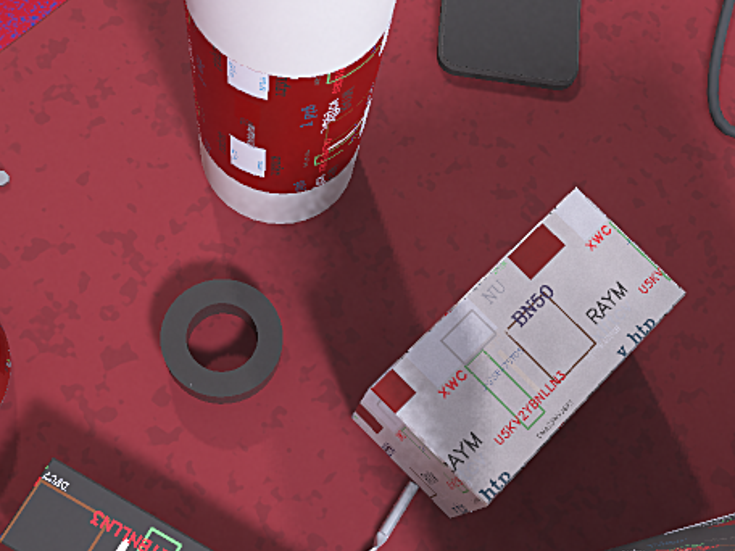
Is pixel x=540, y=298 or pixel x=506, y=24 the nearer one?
pixel x=540, y=298
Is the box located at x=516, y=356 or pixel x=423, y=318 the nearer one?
box located at x=516, y=356
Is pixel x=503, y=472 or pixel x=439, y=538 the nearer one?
pixel x=503, y=472
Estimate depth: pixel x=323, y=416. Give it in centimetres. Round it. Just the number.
47
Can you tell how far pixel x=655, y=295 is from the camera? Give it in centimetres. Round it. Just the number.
43
